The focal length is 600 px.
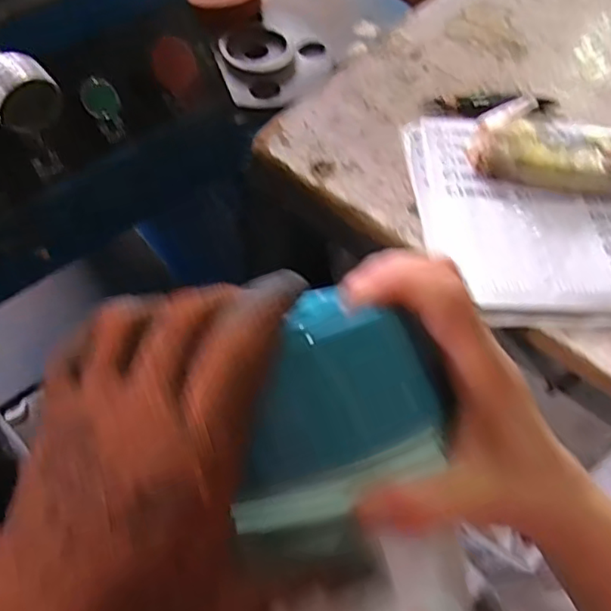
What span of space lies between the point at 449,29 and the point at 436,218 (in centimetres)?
27.1

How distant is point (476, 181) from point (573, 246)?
0.094m

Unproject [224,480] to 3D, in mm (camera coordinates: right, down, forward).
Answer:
(-22, 48, 163)

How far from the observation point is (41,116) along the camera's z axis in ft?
1.468

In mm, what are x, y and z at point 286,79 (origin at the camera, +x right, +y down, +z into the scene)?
(-19, -230, 608)

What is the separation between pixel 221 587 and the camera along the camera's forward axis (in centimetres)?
16.2

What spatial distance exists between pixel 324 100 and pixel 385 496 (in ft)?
1.448

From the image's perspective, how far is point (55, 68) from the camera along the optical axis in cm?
44.3

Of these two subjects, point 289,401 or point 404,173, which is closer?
point 289,401

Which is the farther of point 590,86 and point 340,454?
point 590,86

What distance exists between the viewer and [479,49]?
24.43 inches

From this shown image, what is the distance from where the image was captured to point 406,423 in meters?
0.251

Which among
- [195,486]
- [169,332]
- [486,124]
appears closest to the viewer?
[195,486]

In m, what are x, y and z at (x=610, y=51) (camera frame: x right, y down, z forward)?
(0.326, -0.272, 0.640)

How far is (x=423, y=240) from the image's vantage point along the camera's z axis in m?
0.474

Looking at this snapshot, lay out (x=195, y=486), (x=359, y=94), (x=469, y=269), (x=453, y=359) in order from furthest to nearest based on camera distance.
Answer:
1. (x=359, y=94)
2. (x=469, y=269)
3. (x=453, y=359)
4. (x=195, y=486)

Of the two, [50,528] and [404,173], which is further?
[404,173]

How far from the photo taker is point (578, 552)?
24.3cm

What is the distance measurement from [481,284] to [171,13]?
1.091 ft

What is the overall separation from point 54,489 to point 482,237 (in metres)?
0.386

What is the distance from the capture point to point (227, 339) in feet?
0.582

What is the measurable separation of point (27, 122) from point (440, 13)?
17.60 inches

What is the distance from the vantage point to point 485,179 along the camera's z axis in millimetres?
503
